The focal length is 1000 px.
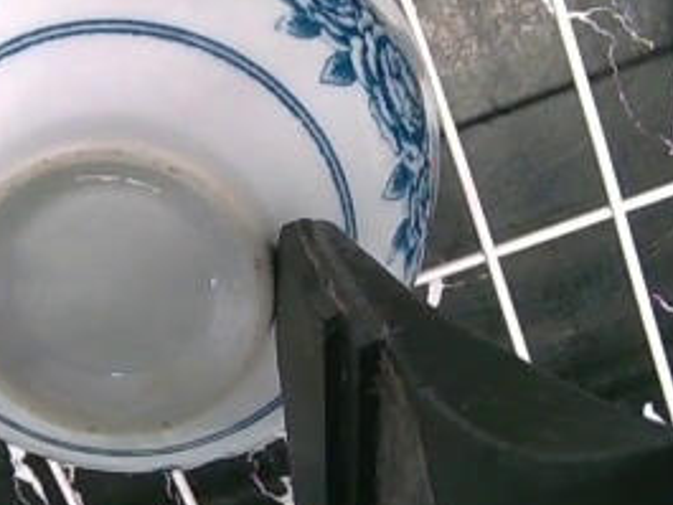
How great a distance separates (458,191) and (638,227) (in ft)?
0.151

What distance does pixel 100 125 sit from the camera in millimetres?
141

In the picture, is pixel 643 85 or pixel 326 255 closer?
pixel 326 255

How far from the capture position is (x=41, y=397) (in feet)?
0.500

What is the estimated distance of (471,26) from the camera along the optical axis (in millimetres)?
237

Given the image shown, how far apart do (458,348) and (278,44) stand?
68 mm

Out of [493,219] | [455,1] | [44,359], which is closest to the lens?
[44,359]

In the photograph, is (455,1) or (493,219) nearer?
(455,1)

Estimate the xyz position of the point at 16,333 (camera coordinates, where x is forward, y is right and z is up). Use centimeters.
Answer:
(14.8, -4.8, -1.2)

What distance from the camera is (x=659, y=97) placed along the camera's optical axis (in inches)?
9.79

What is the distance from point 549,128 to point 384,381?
166 mm

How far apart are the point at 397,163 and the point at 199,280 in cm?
3.9

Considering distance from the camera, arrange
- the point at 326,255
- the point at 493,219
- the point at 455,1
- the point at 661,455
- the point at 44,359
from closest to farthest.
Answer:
1. the point at 661,455
2. the point at 326,255
3. the point at 44,359
4. the point at 455,1
5. the point at 493,219

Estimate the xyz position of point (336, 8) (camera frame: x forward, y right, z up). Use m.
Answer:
(0.156, 0.000, 0.038)

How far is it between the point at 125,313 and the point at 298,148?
3.6 centimetres

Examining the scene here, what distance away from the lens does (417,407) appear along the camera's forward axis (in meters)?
0.085

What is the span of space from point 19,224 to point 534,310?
16.2 cm

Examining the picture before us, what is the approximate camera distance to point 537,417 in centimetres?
7.9

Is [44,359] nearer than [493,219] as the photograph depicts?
Yes

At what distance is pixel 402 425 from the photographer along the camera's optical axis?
9.0 cm

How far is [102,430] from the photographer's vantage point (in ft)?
0.512

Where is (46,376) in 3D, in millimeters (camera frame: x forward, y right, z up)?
(151, -44, -19)

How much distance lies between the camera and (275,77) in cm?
14.9
